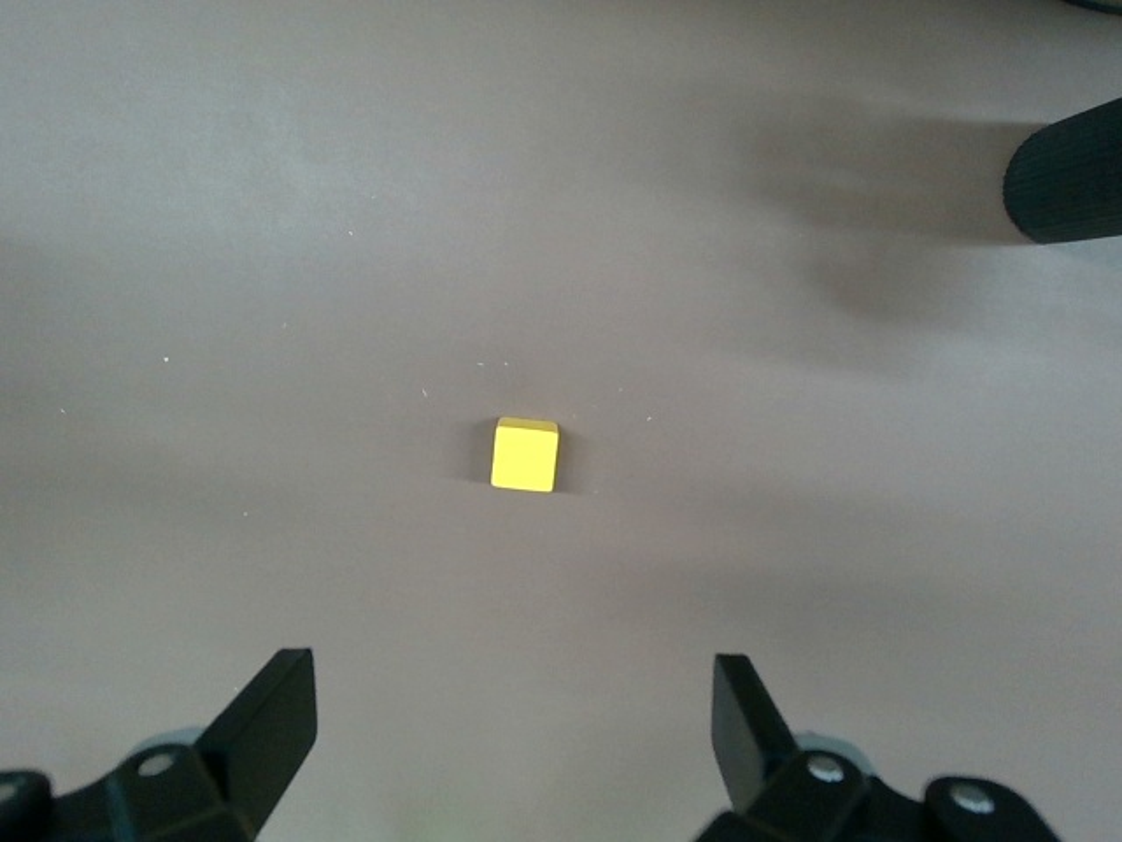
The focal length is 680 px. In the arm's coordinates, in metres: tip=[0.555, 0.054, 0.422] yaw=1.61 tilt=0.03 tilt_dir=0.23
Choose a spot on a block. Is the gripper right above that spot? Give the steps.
Block: at (526, 456)
Going straight down, the gripper lands at: (544, 426)
Error right in the picture ~ -0.015 m
Error up in the picture ~ -0.022 m
Picture right, in the arm's axes = (cos(yaw), sin(yaw)) = (cos(1.61), sin(1.61)) = (-0.039, 0.999)
Picture up, in the arm's axes = (-sin(yaw), cos(yaw)) = (-0.999, -0.039)
Move = error right * picture right + error up * picture up = -0.015 * (-0.039, 0.999) + (-0.022) * (-0.999, -0.039) = (0.023, -0.014) m
Goal = tip + move = (0.555, 0.054) + (0.023, -0.014) = (0.578, 0.040) m
Length of the move = sqrt(0.023**2 + (-0.014)**2) = 0.027 m
Lined up (within 0.02 m)? 0.027 >= 0.02, so no
